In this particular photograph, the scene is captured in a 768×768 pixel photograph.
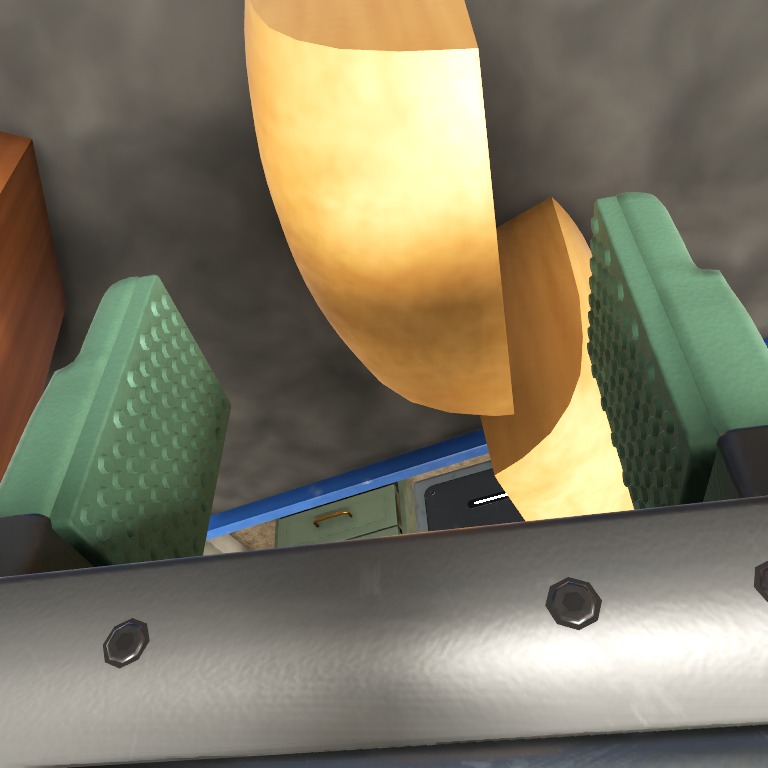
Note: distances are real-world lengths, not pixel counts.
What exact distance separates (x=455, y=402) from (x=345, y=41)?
8.6cm

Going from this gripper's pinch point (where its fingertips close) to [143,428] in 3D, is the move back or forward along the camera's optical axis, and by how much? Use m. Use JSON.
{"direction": "back", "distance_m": 0.022}

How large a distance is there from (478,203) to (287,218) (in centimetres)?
4.3

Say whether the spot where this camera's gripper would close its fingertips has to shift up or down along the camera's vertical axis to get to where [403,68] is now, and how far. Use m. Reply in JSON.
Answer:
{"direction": "up", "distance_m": 0.037}

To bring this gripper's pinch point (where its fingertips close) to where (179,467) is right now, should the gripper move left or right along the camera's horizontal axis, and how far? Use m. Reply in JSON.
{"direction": "left", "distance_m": 0.036}

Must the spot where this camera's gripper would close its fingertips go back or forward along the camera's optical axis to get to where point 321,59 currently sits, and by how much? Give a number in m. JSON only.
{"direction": "back", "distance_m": 0.018}

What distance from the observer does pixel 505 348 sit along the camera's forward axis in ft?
0.50

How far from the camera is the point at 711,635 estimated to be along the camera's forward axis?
0.185 feet

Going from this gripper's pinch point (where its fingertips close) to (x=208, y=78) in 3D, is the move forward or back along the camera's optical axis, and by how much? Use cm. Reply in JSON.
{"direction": "forward", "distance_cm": 8.7}

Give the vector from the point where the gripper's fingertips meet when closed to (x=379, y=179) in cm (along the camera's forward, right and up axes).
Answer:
(-1.0, -0.1, 2.3)

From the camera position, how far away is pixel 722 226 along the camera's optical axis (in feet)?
0.89

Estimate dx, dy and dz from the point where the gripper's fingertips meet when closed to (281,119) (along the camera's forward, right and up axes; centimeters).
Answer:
(-0.4, -2.0, 3.6)

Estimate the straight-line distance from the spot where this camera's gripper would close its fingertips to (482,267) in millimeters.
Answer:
22

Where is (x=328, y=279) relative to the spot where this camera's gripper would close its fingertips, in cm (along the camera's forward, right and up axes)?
(1.4, -1.2, 0.9)

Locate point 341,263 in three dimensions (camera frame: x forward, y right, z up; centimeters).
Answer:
(13.8, -0.9, 2.5)

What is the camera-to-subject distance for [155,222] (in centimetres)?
25.5

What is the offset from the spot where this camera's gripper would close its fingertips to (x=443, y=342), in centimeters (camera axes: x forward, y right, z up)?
(1.9, 1.3, -0.4)

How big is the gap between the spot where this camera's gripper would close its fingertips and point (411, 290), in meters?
0.01

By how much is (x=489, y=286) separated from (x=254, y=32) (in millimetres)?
68

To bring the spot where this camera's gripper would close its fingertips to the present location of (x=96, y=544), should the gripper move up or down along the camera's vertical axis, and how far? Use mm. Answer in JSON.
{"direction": "down", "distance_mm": 35}
